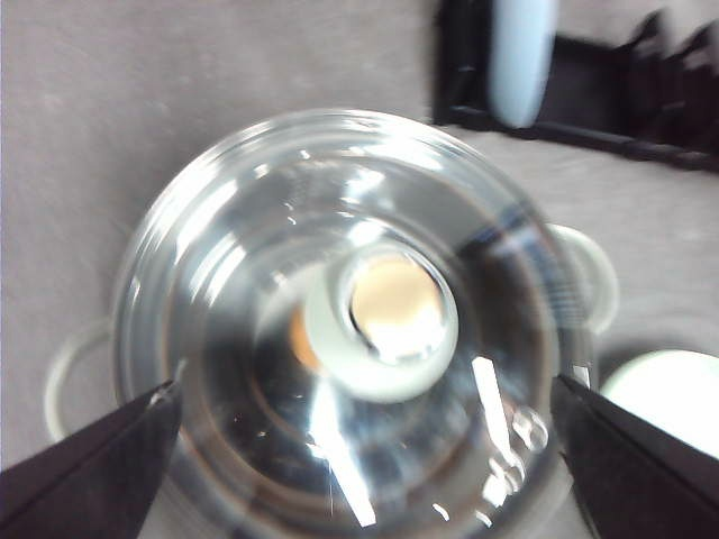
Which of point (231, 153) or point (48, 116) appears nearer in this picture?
point (231, 153)

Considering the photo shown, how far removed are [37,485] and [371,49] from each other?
1.529 feet

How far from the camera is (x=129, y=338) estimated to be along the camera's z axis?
0.238 metres

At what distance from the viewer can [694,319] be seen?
1.522 feet

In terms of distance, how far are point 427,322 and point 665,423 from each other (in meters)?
0.328

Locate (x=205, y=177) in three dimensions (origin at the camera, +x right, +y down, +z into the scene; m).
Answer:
(-0.086, -0.046, 0.261)

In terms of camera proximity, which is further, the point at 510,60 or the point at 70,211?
the point at 70,211

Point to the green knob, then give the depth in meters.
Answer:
(392, 309), 0.208 meters

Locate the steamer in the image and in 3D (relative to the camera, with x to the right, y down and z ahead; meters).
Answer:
(338, 326), at (-0.015, 0.024, 0.211)

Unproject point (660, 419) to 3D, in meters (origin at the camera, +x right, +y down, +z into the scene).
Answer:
(0.238, 0.126, 0.427)

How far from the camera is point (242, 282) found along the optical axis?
33.0cm

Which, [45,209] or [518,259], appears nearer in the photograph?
[518,259]

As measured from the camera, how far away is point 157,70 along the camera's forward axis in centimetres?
42.6

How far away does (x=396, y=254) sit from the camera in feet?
0.706

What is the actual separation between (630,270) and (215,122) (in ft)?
1.266

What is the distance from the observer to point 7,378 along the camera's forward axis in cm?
34.7

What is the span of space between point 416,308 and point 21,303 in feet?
1.002

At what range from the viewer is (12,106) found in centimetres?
39.6

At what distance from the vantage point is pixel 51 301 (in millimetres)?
365
